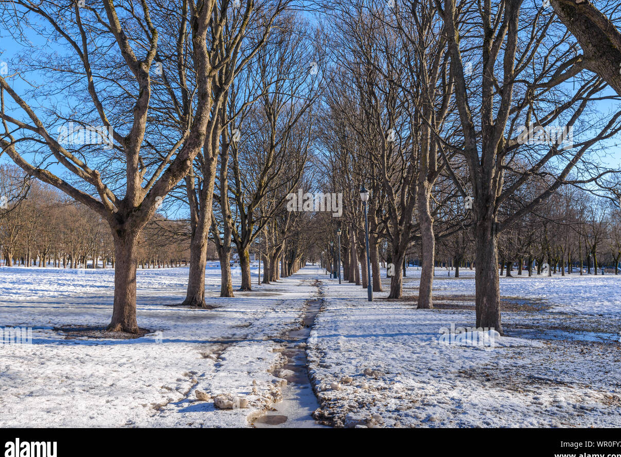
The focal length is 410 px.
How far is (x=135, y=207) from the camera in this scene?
8989mm

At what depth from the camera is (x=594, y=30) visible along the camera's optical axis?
4126 millimetres

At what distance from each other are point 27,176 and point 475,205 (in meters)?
9.67

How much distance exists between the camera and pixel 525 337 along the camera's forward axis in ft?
29.1

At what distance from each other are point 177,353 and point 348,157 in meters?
22.9

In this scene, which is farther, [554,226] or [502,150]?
[554,226]

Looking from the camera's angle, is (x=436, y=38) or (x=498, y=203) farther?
(x=436, y=38)

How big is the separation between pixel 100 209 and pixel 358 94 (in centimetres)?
1619

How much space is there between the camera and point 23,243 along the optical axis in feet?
175

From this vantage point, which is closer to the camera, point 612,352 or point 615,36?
point 615,36

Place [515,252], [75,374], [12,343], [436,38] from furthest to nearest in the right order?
[515,252] > [436,38] > [12,343] > [75,374]

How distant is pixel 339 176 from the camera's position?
31998mm

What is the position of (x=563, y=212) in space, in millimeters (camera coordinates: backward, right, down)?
(-37088, 22910, -1447)

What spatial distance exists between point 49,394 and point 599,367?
7.24 metres

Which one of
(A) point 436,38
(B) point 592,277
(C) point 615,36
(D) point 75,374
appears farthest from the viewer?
(B) point 592,277

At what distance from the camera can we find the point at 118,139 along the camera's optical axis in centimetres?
937

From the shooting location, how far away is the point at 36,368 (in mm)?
5620

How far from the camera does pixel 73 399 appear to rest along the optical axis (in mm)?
4382

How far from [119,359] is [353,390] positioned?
12.6 feet

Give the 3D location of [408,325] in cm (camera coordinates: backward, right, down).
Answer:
(-1030, 244, 242)

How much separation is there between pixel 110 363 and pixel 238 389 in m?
2.43

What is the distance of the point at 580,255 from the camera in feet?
166

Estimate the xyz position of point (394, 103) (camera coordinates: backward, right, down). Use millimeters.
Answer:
(-18509, 3764, -5639)
